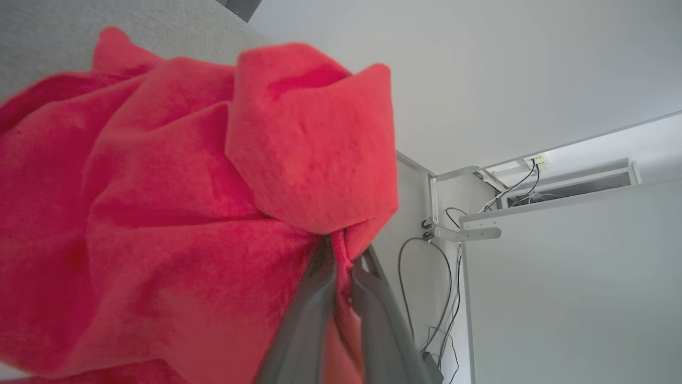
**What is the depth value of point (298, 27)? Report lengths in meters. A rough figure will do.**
It's about 0.54 metres away.

